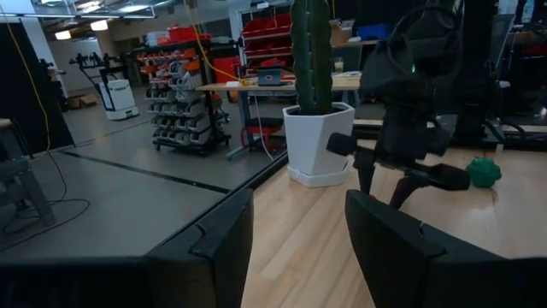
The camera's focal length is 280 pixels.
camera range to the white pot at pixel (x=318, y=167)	52 cm
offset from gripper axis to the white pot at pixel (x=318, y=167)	right 7 cm / down 14 cm
